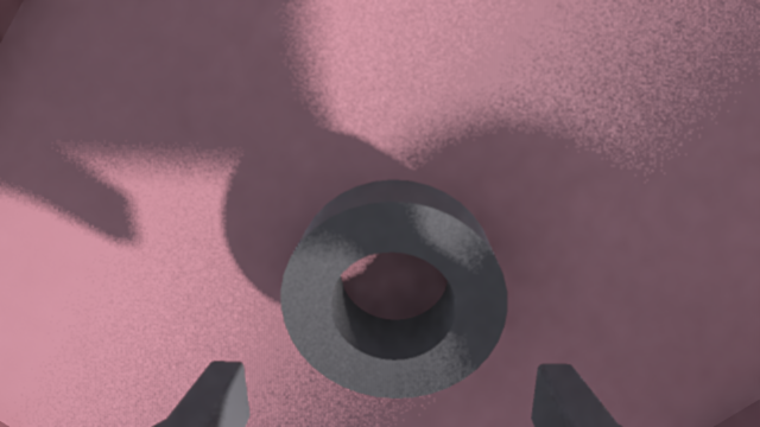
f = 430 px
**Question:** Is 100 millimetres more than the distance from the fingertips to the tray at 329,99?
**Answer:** Yes.

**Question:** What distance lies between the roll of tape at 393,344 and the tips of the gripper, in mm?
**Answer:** The gap is 25 millimetres.

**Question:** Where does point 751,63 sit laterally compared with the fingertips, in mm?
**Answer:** Roughly 86 millimetres to the right for point 751,63.

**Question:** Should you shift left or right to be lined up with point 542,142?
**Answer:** Pretty sure it's right.

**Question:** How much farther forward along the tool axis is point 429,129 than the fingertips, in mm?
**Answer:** 34 millimetres in the pointing direction.

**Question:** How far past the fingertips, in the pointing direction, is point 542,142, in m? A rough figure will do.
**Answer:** 0.03 metres ahead.

